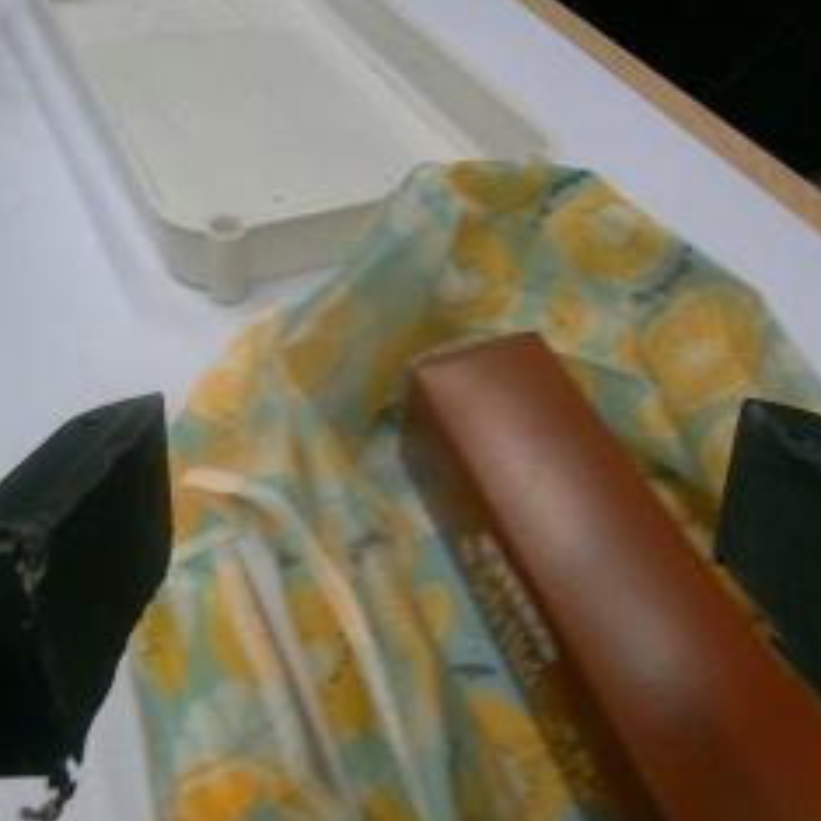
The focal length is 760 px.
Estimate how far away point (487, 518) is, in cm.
22.0
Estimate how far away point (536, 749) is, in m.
0.224
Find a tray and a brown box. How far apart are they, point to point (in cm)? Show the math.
Tray: pixel (274, 99), depth ≈ 45.0 cm
Brown box: pixel (696, 738), depth ≈ 18.0 cm
Gap in the image plane ≈ 29.5 cm
Depth gap = 45.0 - 18.0 = 27.0 cm
Distance = √(gap in the image plane² + depth gap²) = √(29.5² + 27.0²) = 40.0 cm
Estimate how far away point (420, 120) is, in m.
0.453
